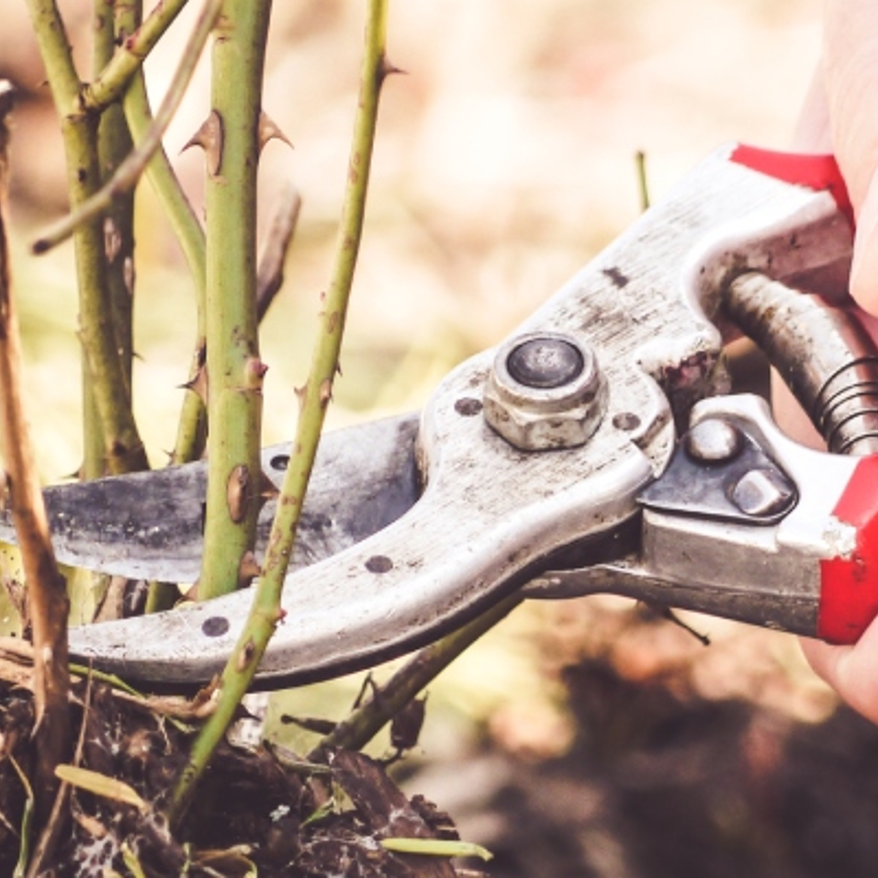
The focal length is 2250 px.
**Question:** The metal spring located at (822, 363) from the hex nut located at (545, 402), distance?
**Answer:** The distance is about 3.4 centimeters.

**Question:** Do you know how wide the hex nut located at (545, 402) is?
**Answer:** Around 1.2 centimeters across.

